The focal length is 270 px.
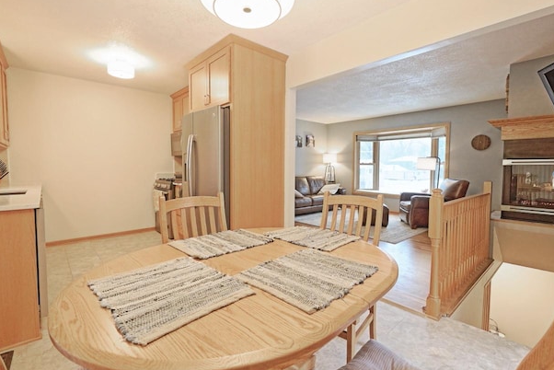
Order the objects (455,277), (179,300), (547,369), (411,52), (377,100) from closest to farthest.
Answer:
(547,369) < (179,300) < (411,52) < (455,277) < (377,100)

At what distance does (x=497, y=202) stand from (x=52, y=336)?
6336 mm

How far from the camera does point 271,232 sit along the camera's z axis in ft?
5.27

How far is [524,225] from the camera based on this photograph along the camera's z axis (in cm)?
326

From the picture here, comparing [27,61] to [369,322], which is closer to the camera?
[369,322]

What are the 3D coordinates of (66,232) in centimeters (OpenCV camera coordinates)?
(-307, 69, 393)

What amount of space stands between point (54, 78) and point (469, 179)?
723 cm

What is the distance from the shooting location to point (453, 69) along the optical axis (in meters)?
3.45

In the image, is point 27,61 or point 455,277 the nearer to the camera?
point 455,277

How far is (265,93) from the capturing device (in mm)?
2888

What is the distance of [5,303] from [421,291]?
127 inches

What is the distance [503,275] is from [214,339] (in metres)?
4.77

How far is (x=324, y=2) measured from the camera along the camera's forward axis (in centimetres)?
205

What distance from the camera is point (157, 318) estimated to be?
705 mm

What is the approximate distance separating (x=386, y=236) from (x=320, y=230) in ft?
10.7

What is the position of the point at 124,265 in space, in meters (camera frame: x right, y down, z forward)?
(-0.62, 0.33, 1.09)

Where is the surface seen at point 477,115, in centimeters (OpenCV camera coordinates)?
(389, -135, 519)

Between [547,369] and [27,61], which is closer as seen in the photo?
[547,369]

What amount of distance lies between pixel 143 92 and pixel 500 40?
4.80 metres

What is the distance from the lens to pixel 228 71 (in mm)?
2649

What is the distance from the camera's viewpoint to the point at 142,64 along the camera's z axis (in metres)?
3.30

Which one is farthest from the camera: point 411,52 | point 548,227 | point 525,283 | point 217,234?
point 525,283

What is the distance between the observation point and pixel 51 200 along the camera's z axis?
3.78 meters
